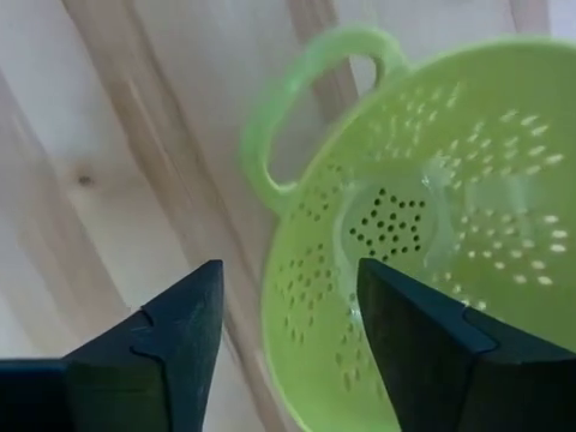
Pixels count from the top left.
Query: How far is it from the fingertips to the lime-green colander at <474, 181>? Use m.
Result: 0.115 m
